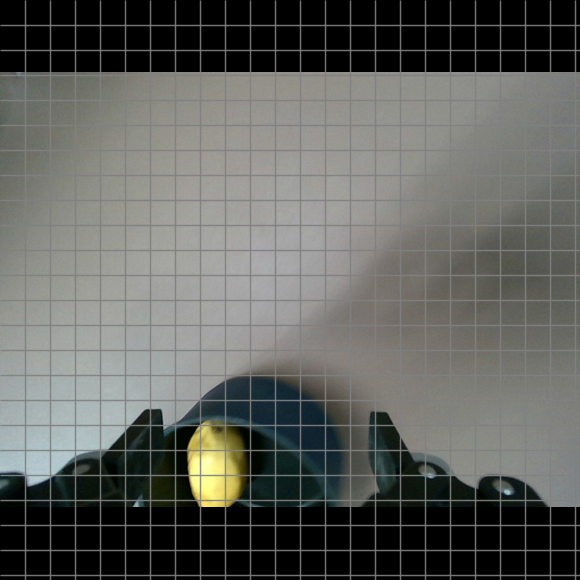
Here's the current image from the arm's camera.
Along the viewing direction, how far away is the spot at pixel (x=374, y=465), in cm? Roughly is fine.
around 14 centimetres
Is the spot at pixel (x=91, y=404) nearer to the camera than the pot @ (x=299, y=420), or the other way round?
the pot @ (x=299, y=420)
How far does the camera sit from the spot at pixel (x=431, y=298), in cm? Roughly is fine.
around 28 centimetres
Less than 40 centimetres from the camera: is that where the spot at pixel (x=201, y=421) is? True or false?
true
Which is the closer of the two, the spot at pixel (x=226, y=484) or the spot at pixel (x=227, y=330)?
the spot at pixel (x=226, y=484)
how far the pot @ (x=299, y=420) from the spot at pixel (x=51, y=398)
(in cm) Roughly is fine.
around 31 centimetres
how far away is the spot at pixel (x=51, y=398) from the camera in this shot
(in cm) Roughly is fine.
around 41 centimetres
